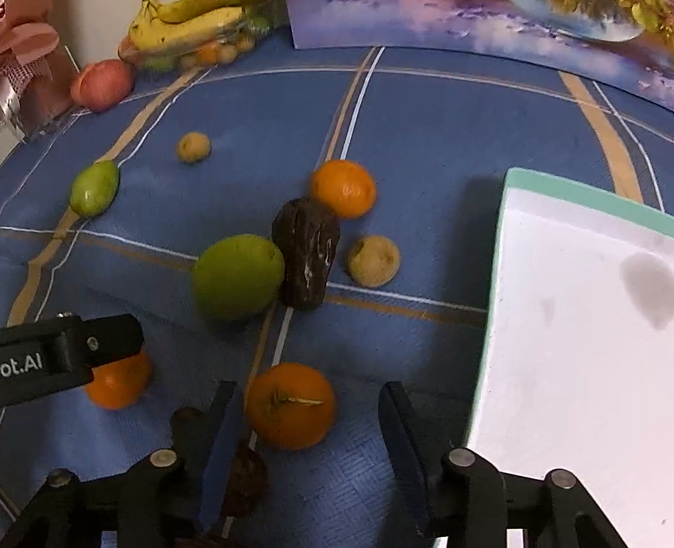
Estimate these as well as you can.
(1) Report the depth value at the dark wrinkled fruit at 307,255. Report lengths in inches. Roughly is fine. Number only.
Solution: 6
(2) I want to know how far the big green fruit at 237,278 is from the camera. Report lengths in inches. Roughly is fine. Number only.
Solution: 6
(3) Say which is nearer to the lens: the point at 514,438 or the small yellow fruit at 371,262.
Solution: point at 514,438
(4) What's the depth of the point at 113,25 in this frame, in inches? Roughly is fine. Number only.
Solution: 16
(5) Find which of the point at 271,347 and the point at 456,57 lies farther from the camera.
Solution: point at 456,57
